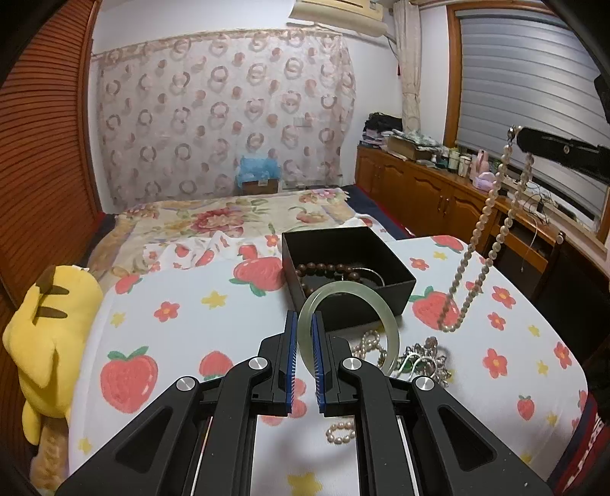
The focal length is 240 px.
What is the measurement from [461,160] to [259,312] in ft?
5.861

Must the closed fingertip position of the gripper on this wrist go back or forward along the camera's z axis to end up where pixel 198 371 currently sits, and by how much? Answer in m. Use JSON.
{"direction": "forward", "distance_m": 0.065}

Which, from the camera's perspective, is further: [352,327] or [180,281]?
[180,281]

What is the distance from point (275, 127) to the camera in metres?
1.801

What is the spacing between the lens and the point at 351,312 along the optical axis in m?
0.236

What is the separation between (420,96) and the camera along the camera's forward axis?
1605 mm

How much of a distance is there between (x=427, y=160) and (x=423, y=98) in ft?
2.446

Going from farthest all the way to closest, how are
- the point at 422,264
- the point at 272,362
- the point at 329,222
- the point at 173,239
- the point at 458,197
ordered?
the point at 458,197 > the point at 329,222 > the point at 173,239 > the point at 422,264 > the point at 272,362

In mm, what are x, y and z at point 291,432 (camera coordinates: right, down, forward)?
(-11, 144, 156)

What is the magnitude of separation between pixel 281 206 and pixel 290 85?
1.257 metres

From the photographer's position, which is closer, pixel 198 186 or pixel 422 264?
pixel 422 264

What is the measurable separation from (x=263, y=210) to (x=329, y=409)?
1.184 meters

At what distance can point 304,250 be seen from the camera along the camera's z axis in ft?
1.062

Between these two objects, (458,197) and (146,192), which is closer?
(458,197)

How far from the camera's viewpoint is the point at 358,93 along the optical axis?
1784 mm

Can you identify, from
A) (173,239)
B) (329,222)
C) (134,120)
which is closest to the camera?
(173,239)

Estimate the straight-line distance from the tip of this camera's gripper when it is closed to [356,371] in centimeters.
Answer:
5.9

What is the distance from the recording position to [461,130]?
4.620ft

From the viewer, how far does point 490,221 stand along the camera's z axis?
100.2 centimetres

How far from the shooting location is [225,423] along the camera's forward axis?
5.1cm

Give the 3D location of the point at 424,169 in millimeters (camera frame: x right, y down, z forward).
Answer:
(841, -631, 1415)

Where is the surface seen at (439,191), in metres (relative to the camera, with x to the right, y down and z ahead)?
(0.896, -0.454, 1.331)

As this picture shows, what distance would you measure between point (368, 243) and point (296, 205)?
0.974 metres

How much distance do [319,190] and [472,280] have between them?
1.213m

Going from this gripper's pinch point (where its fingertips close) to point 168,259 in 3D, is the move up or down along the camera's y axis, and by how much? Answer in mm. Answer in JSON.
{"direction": "up", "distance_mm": 36}

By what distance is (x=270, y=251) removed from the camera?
829mm

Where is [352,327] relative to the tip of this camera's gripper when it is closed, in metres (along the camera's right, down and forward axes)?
(0.054, 0.042, 0.124)
